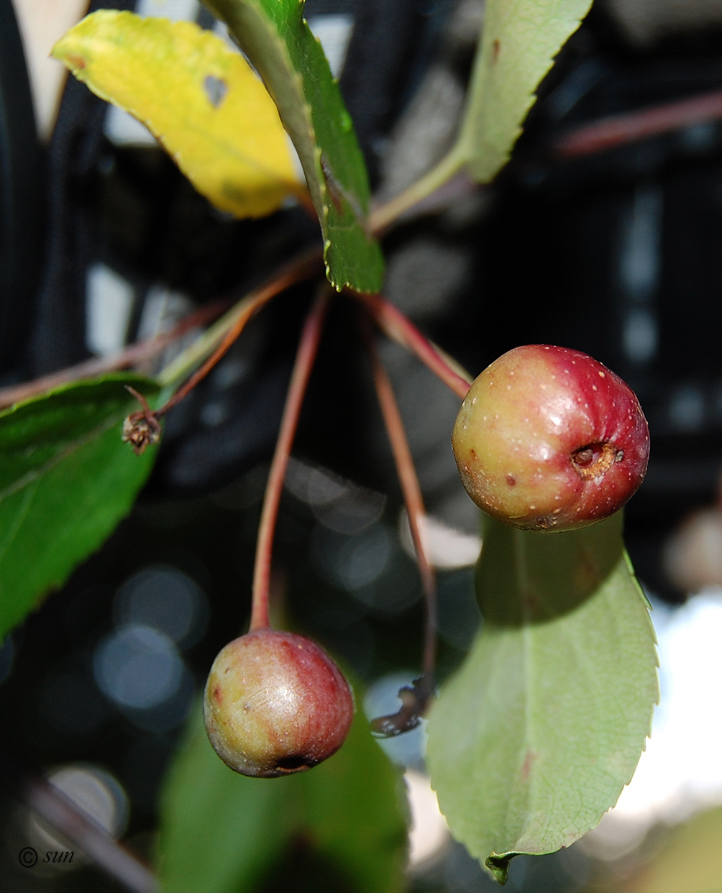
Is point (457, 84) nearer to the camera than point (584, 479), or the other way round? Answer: Point (584, 479)
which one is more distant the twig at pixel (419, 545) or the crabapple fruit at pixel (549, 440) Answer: The twig
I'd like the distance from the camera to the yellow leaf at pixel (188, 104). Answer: 107 millimeters
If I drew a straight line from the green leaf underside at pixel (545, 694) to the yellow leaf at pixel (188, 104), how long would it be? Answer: 62 millimeters
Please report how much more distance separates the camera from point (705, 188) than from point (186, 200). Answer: 33 millimeters
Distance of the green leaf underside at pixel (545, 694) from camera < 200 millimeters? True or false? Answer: True
